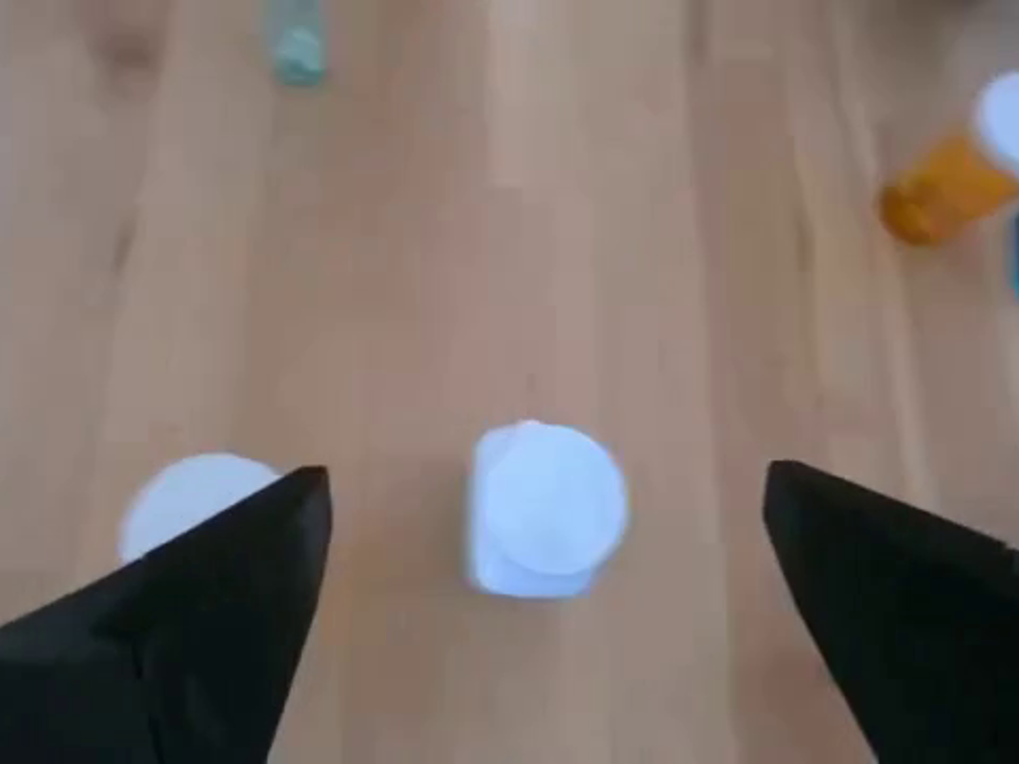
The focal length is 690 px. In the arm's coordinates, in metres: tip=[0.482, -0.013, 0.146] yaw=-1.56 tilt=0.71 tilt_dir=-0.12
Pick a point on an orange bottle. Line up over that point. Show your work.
Orange bottle: pixel (983, 158)
Spot straight below the gripper: (499, 540)
Offset right in the picture: about 0.190 m
Offset up in the picture: about 0.147 m
Picture right, in the arm's axes = (cos(yaw), sin(yaw)) = (cos(-1.56), sin(-1.56)) = (0.011, -1.000)
Picture up, in the arm's axes = (-sin(yaw), cos(yaw)) = (1.000, 0.011)
Move = offset right * picture right + offset up * picture up = 0.190 * (0.011, -1.000) + 0.147 * (1.000, 0.011) = (0.149, -0.188) m
Target = tip + move = (0.482, -0.013) + (0.149, -0.188) = (0.631, -0.201) m
Length of the move = sqrt(0.149^2 + (-0.188)^2) = 0.240 m
Lined up before the move (within 0.02 m)? 0.240 >= 0.02, so no
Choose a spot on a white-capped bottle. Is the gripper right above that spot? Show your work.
White-capped bottle: pixel (548, 510)
Spot straight below the gripper: (499, 540)
Offset right in the picture: about 0.013 m
Offset up in the picture: about 0.008 m
Picture right, in the arm's axes = (cos(yaw), sin(yaw)) = (cos(-1.56), sin(-1.56)) = (0.011, -1.000)
Picture up, in the arm's axes = (-sin(yaw), cos(yaw)) = (1.000, 0.011)
Move = offset right * picture right + offset up * picture up = 0.013 * (0.011, -1.000) + 0.008 * (1.000, 0.011) = (0.008, -0.013) m
Target = tip + move = (0.482, -0.013) + (0.008, -0.013) = (0.490, -0.026) m
Length of the move = sqrt(0.008^2 + (-0.013)^2) = 0.015 m
Lined up (within 0.02 m)? 0.015 < 0.02, so yes
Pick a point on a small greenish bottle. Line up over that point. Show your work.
Small greenish bottle: pixel (298, 43)
Spot straight below the gripper: (499, 540)
Offset right in the picture: about -0.078 m
Offset up in the picture: about 0.211 m
Picture right, in the arm's axes = (cos(yaw), sin(yaw)) = (cos(-1.56), sin(-1.56)) = (0.011, -1.000)
Picture up, in the arm's axes = (-sin(yaw), cos(yaw)) = (1.000, 0.011)
Move = offset right * picture right + offset up * picture up = -0.078 * (0.011, -1.000) + 0.211 * (1.000, 0.011) = (0.210, 0.080) m
Target = tip + move = (0.482, -0.013) + (0.210, 0.080) = (0.692, 0.067) m
Length of the move = sqrt(0.210^2 + 0.080^2) = 0.225 m
Lined up before the move (within 0.02 m)? 0.225 >= 0.02, so no
